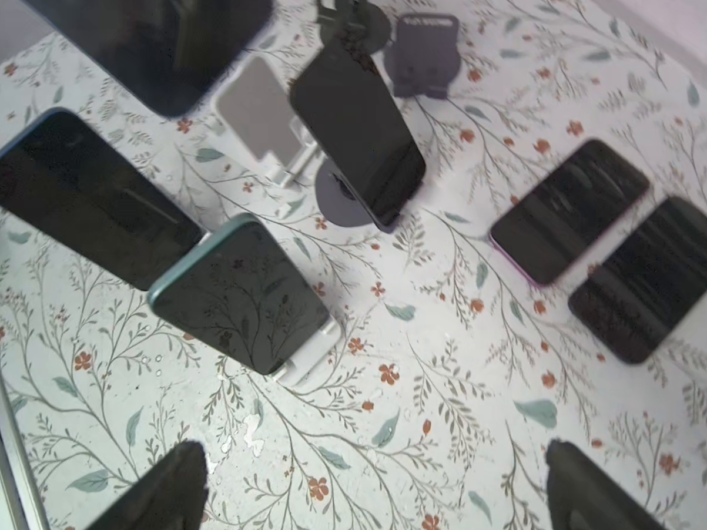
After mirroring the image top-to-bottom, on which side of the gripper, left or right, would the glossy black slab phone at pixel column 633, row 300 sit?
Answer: right
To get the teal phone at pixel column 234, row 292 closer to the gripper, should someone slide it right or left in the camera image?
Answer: right
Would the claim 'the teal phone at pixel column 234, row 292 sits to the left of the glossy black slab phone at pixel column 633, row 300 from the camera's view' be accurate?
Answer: yes
